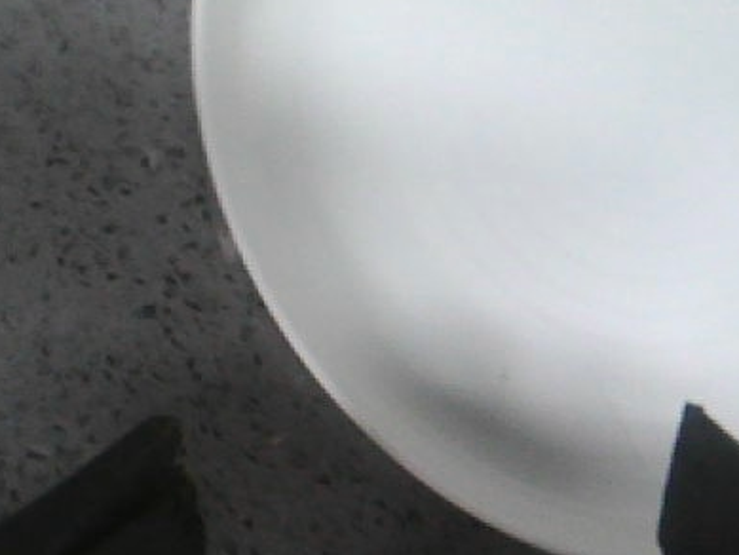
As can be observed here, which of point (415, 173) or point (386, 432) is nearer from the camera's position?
point (386, 432)

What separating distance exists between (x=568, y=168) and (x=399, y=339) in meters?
0.052

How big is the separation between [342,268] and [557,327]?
0.046 meters

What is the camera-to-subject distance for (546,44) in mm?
198

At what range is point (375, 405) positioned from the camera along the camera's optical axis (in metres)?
0.165

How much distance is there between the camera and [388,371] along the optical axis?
0.175 meters

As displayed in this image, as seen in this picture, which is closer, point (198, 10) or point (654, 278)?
point (198, 10)

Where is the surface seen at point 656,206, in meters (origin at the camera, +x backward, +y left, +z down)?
(-0.196, -0.061, -0.015)

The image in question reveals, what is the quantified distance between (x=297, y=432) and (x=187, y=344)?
0.026 metres

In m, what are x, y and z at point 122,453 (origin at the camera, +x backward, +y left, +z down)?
(-0.101, 0.026, 0.018)

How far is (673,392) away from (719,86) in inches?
2.74

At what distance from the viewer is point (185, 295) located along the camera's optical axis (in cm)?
17.9

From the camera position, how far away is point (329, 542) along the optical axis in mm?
176

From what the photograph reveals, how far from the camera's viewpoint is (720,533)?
0.097m

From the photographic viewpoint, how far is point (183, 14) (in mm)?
189

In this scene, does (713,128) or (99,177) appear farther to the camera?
(713,128)

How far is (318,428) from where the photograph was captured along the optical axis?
0.587ft

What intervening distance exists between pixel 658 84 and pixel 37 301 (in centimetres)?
13.4

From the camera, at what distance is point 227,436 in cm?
17.6

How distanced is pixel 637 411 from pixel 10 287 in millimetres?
122

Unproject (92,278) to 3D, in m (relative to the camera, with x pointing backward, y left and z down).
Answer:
(-0.177, 0.051, 0.000)
